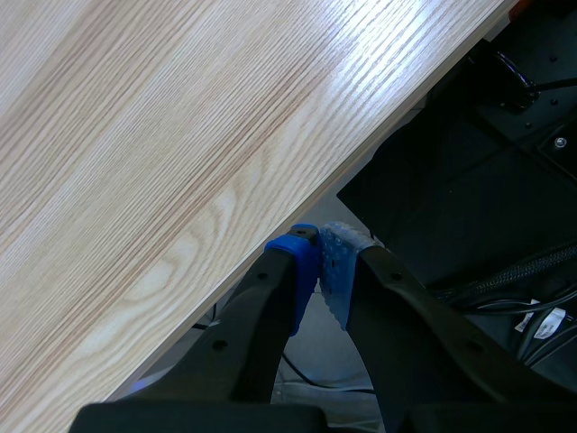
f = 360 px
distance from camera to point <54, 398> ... 8.6 inches
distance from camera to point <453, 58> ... 6.3 inches
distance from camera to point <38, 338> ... 8.9 inches
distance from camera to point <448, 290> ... 13.5 inches
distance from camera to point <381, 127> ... 6.5 inches
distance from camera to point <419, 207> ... 14.3 inches
